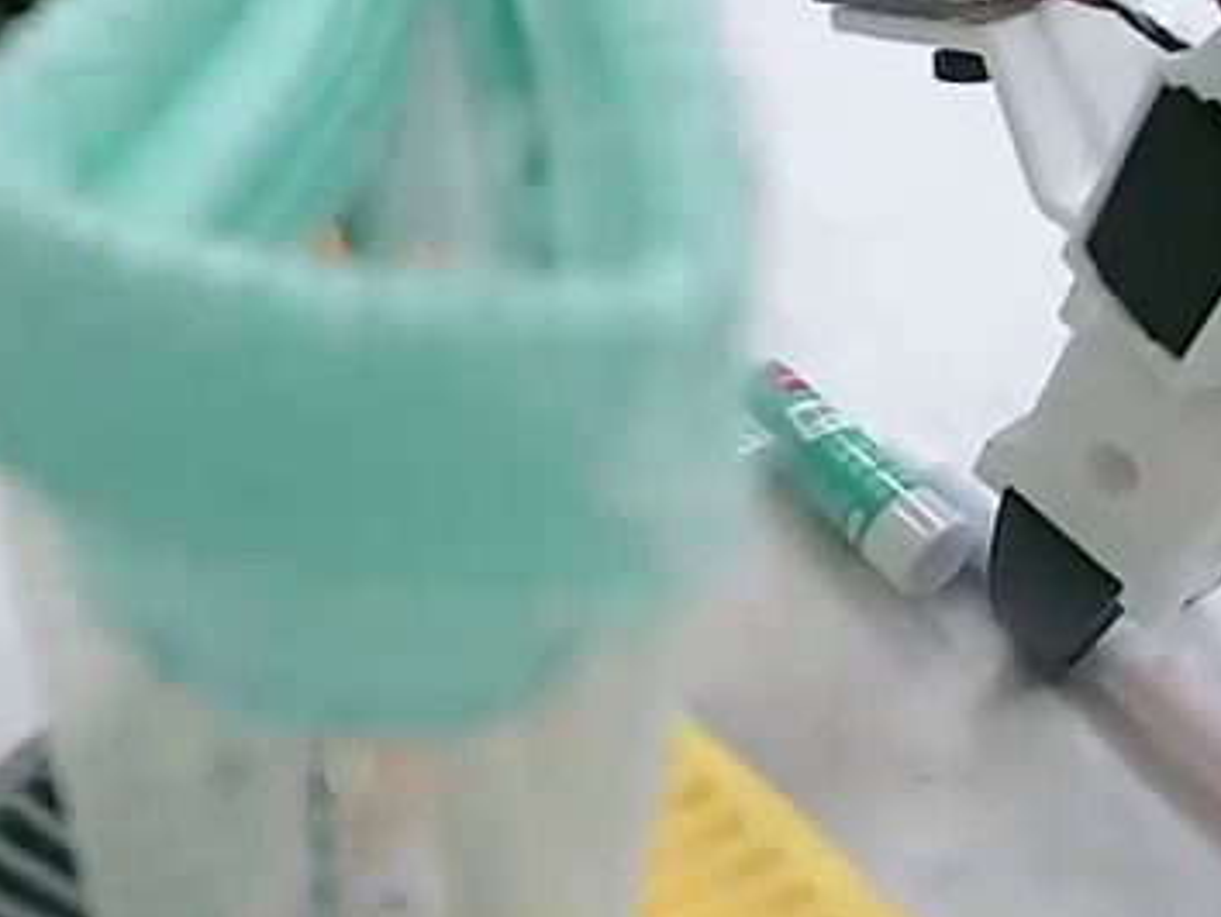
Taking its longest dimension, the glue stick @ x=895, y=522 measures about 5.9 centimeters.
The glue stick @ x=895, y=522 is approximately 2.0 centimeters in width.
